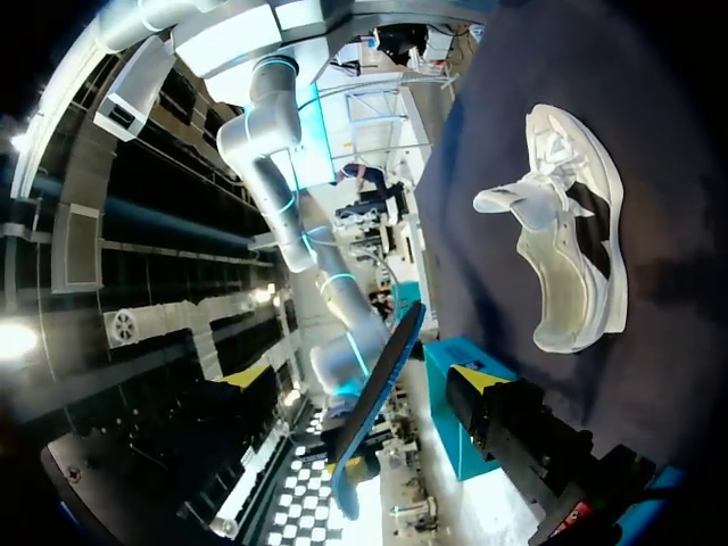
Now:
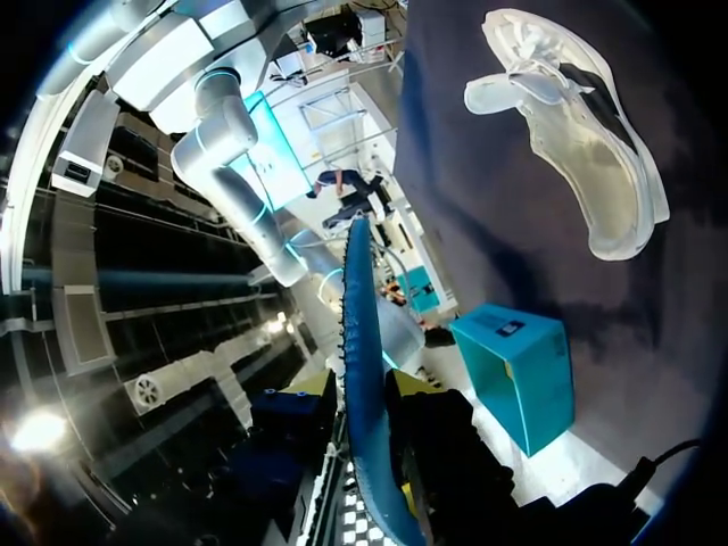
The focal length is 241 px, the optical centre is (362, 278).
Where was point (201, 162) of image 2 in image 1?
[244, 148]
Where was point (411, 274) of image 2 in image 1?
[404, 287]
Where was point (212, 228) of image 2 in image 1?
[228, 183]
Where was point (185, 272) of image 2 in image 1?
[192, 221]
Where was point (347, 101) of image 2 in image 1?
[393, 103]
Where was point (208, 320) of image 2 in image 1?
[200, 272]
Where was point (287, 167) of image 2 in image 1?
[317, 152]
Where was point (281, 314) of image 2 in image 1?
[271, 285]
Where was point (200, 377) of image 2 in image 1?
[178, 325]
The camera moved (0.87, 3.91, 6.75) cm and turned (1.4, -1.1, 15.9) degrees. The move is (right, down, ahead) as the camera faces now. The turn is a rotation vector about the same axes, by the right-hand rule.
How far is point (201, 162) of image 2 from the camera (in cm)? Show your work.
Match in image 1: (244, 148)
Lens distortion: too large to triangulate
Depth by eye ~ 34.7 cm
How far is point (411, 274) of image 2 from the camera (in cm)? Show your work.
Match in image 1: (404, 287)
Lens distortion: small
Corrected for the turn = (404, 287) rotated by (-1.4, 1.1, -15.9) degrees = (410, 280)
Disparity in y = 280 - 274 = 6 px, too small to triangulate
Depth by eye ~ 160.0 cm
